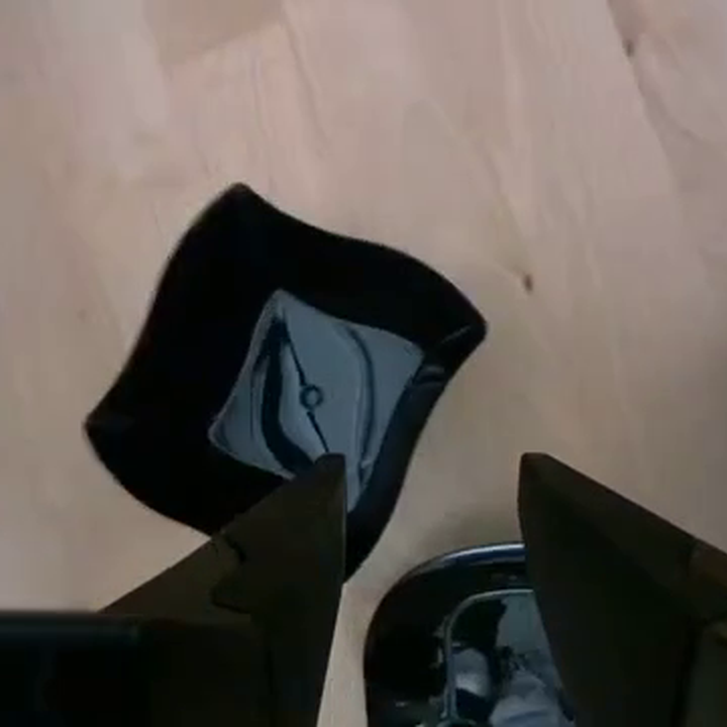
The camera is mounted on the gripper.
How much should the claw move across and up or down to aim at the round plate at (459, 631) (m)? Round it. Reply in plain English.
In the wrist camera view, aligning the jaws with the round plate at (459, 631) takes a move of 0.02 m right and 0.08 m down.
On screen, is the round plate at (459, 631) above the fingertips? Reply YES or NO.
NO.
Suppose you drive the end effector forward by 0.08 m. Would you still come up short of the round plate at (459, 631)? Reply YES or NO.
NO
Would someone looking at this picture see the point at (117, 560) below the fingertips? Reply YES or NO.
YES.
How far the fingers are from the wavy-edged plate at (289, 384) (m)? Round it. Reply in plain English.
The wavy-edged plate at (289, 384) is located 0.10 m from the end effector's fingertips.
